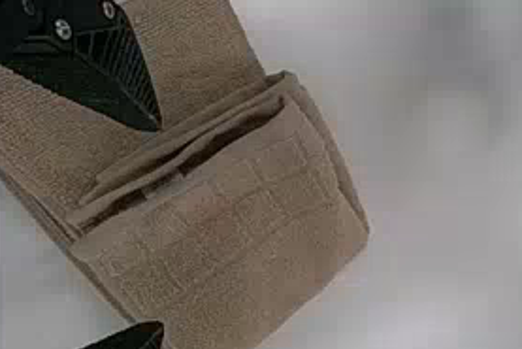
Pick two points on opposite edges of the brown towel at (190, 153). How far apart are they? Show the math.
Physical span ≈ 17.9 cm
Opposite edges: (74, 259), (277, 76)
Span in the image = √((277 - 74)² + (259 - 76)²) = 273 px
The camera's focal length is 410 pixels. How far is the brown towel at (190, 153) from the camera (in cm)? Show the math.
Distance = focal length · physical span / span in the image = 410 · 17.9 / 273 = 26.9 cm
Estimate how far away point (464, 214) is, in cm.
43.9
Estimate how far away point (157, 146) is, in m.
0.266
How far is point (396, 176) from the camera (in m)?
0.391
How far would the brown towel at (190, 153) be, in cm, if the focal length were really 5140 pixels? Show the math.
Distance = focal length · physical span / span in the image = 5140 · 17.9 / 273 = 337.0 cm
